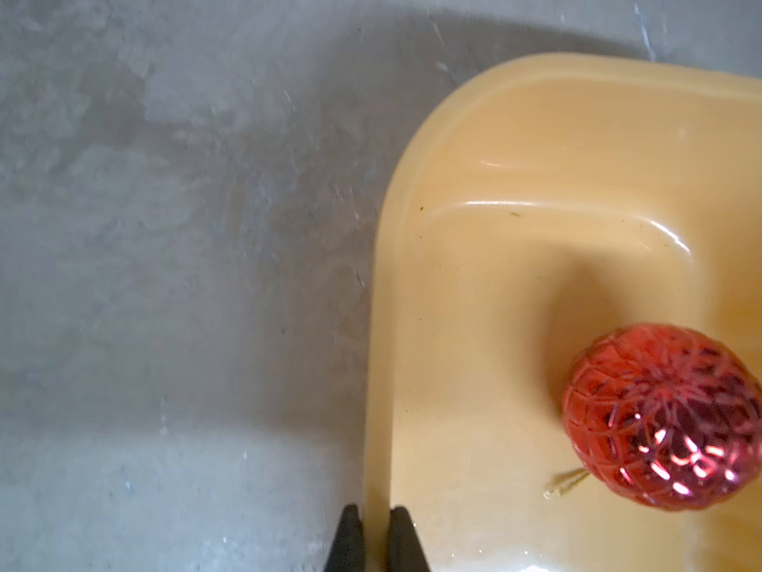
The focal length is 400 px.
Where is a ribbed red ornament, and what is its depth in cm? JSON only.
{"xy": [665, 401], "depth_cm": 12.5}
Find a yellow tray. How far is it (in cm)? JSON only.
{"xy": [606, 194], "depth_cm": 15.9}
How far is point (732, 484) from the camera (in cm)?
12.3
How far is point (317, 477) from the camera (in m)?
0.15
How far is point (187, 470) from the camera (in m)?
0.14
